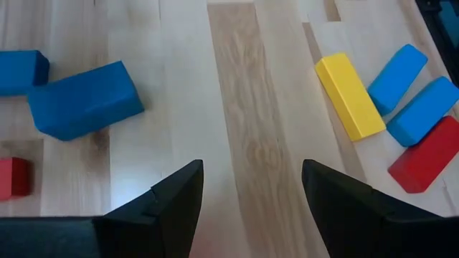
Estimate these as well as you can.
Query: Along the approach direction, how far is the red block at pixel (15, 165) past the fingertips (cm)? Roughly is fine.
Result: 3
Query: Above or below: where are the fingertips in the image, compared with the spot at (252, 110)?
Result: below
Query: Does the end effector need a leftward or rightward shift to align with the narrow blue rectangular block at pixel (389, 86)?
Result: right
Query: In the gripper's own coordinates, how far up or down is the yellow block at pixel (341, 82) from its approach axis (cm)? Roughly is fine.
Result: up by 3
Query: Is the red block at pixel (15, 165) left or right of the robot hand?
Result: left
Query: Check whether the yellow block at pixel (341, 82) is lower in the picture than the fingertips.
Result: no
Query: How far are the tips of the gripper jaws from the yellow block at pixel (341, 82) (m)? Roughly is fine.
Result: 0.13
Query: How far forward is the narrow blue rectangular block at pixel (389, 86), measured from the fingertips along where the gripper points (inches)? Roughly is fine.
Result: 4
